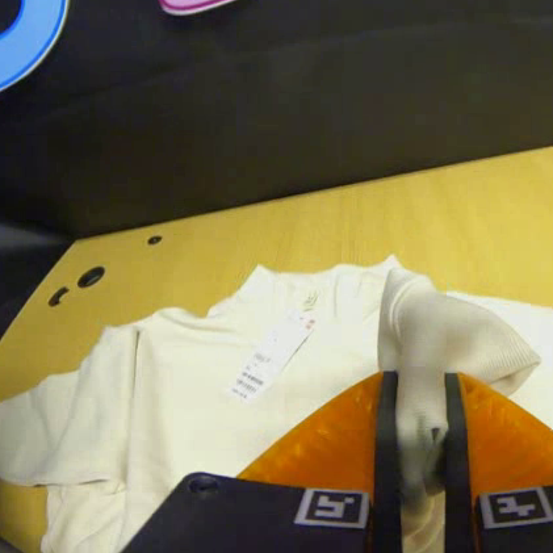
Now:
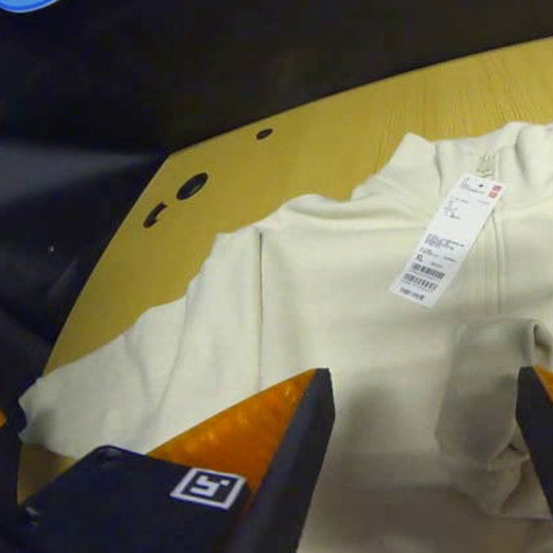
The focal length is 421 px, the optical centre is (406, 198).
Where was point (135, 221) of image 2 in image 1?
[42, 298]
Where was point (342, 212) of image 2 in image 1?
[198, 325]
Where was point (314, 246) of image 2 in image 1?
[176, 348]
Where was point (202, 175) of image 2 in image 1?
[100, 268]
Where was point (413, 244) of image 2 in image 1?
[244, 358]
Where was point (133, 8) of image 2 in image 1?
[56, 114]
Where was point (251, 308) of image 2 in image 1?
[125, 391]
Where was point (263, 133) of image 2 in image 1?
[154, 239]
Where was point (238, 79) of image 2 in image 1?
[135, 188]
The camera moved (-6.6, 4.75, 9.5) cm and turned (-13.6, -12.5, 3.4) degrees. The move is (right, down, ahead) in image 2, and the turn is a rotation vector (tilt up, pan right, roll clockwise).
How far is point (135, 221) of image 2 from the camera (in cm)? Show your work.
Match in image 1: (42, 298)
Lens distortion: too large to triangulate
Depth ~ 52.7 cm
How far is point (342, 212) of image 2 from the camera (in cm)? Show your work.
Match in image 1: (198, 325)
Lens distortion: too large to triangulate
Depth ~ 34.2 cm
